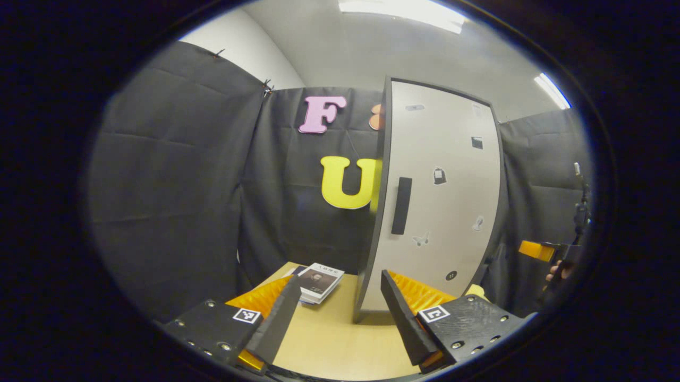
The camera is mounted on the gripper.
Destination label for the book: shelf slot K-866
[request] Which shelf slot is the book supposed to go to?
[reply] Shelf slot K-866
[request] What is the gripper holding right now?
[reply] The gripper isn't holding anything; its jaws are open and empty.
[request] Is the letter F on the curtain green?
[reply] No, the F is pink or light purple.
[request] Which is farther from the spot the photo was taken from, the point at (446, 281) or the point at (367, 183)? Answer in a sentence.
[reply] The point at (367, 183) is the more distant one.
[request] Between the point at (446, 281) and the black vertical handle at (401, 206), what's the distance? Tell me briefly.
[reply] Best guess: 13.6 inches.
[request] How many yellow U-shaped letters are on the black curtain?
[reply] Just one
